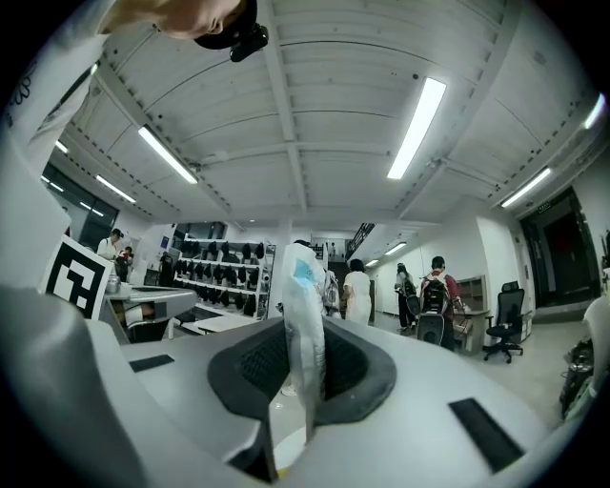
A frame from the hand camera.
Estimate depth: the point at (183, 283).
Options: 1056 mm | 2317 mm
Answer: 2317 mm
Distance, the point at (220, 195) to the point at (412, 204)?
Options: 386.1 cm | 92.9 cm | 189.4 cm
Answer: 386.1 cm
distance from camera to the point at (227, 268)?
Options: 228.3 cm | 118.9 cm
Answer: 228.3 cm
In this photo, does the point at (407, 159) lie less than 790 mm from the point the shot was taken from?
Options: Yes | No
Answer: No
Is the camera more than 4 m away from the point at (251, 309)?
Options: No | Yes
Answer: No
